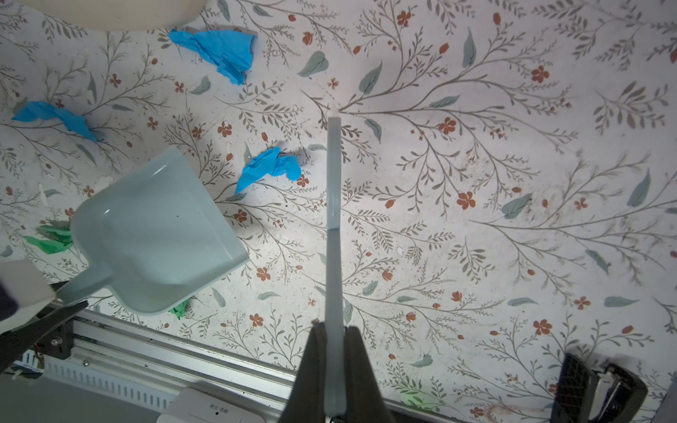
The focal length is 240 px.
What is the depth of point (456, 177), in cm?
25.0
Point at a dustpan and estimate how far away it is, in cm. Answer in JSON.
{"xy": [153, 226], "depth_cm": 24.5}
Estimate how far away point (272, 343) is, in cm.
31.7
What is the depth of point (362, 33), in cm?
23.8
